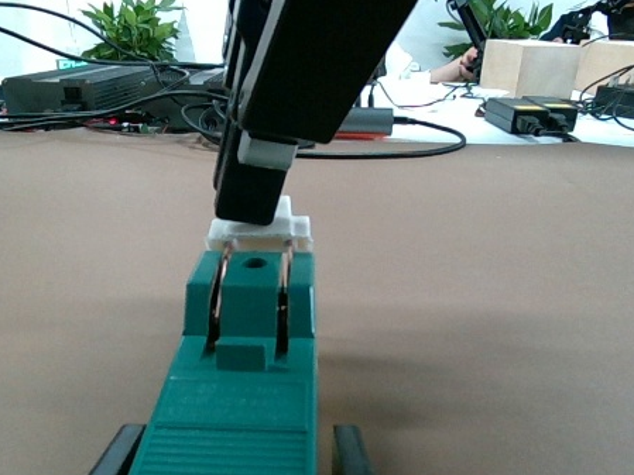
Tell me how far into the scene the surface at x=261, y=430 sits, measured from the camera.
It's roughly 13.3 centimeters from the lens.
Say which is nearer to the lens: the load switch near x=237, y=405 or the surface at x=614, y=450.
The load switch near x=237, y=405 is closer to the camera.
